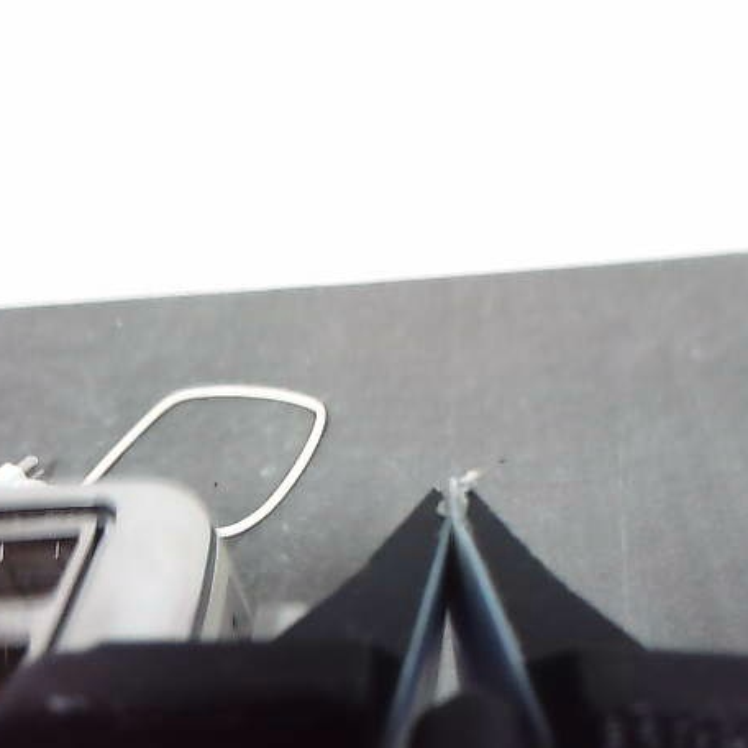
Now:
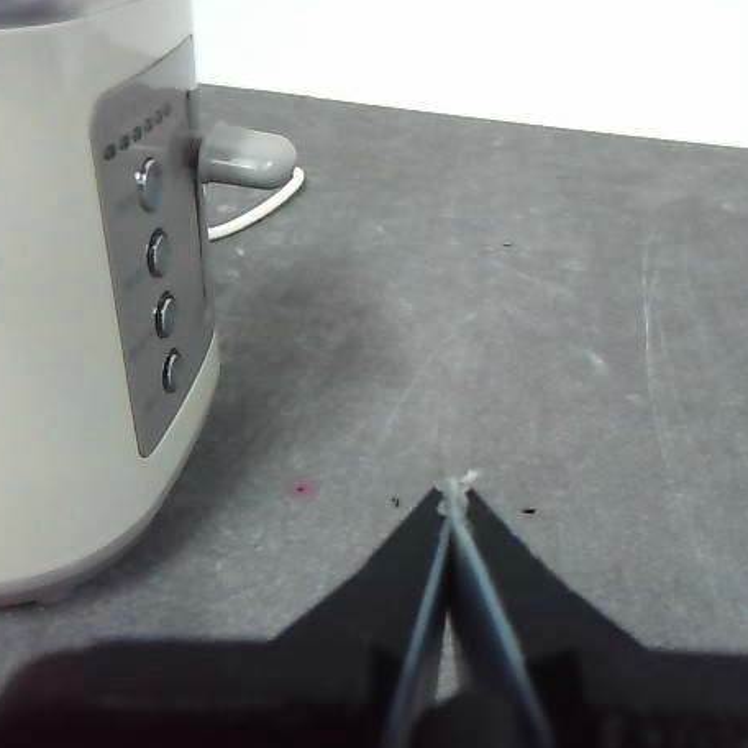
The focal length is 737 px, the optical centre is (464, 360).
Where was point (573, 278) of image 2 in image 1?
[563, 489]
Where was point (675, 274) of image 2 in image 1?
[652, 464]
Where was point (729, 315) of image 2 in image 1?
[699, 511]
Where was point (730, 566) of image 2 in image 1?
out of view
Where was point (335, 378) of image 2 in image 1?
hidden
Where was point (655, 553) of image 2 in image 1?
out of view
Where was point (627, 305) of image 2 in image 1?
[611, 518]
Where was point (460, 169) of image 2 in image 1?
[458, 356]
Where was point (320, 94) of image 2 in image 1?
[328, 274]
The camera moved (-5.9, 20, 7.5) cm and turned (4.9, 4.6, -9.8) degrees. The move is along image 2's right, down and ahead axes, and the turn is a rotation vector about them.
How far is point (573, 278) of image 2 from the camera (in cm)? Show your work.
Match in image 1: (563, 489)
Lens distortion: small
Corrected for the turn = (563, 489) rotated by (-4.9, -4.6, 9.8) degrees = (476, 564)
Shift in y = 564 − 278 = 286 px
Pixels from centre = 564 − 360 = 204 px
Depth = (focal length × move down − pixels from centre × move ahead) / shift = (737 × 20 − 204 × 7.5) / 286 = (14740 − 1530) / 286 = 13210 / 286 = 46.2 cm
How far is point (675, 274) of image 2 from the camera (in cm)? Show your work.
Match in image 1: (652, 464)
Lens distortion: small
Corrected for the turn = (652, 464) rotated by (-4.9, -4.6, 9.8) degrees = (567, 552)
Shift in y = 552 − 274 = 278 px
Pixels from centre = 552 − 360 = 192 px
Depth = (focal length × move down − pixels from centre × move ahead) / shift = (737 × 20 − 192 × 7.5) / 278 = (14740 − 1440) / 278 = 13300 / 278 = 47.8 cm
